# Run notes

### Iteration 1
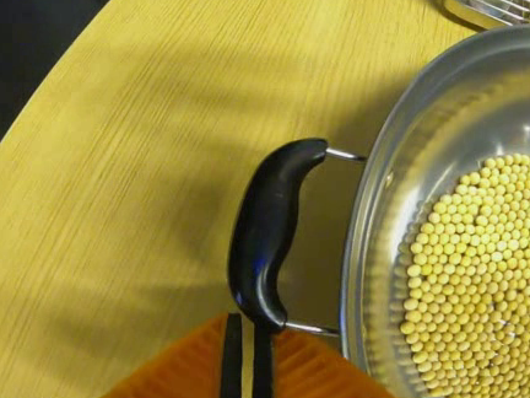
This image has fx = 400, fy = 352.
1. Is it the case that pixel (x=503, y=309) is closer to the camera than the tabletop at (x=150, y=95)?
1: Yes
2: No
1
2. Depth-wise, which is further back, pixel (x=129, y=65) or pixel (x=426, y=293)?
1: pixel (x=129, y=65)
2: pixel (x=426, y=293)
1
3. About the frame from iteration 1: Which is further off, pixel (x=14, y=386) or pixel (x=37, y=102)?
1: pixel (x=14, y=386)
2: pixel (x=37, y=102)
2

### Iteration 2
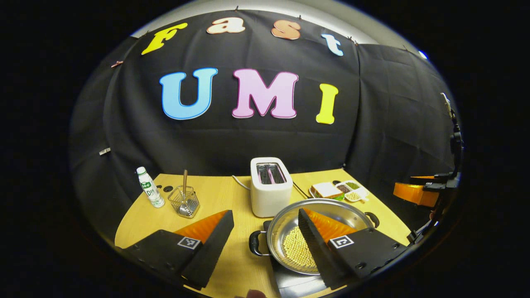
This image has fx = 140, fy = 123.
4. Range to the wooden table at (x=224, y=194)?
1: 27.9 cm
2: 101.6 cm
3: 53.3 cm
3

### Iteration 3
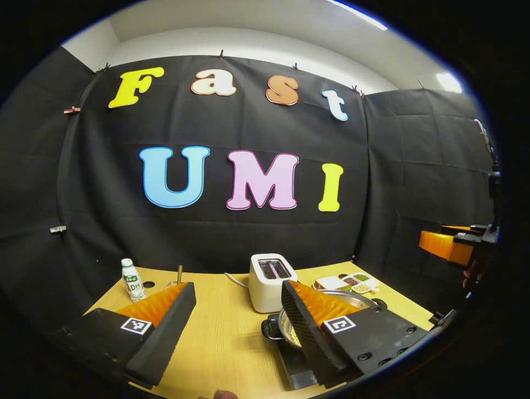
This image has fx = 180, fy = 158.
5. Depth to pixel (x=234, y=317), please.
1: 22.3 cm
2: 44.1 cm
2
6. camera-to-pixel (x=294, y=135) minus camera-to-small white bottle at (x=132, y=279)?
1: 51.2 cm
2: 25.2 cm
1
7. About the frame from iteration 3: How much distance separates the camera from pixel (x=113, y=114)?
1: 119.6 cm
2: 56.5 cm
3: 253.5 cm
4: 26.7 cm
2
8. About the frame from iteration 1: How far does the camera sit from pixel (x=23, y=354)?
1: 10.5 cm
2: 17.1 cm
2
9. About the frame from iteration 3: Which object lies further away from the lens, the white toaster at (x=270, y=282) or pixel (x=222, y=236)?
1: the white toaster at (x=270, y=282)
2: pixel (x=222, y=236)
2
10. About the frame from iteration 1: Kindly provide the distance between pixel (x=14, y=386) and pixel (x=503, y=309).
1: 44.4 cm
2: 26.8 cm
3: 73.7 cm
2
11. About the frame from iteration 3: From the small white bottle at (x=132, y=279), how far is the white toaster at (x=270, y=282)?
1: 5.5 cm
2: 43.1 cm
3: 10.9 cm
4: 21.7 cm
2
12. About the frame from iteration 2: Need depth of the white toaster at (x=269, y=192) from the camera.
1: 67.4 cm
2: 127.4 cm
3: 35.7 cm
3
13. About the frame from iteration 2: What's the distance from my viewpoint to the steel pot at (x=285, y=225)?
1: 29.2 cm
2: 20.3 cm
1
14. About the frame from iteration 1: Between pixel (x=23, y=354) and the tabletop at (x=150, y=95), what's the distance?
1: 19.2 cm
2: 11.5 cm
1
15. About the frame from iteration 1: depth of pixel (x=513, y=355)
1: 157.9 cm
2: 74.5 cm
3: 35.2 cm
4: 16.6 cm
4
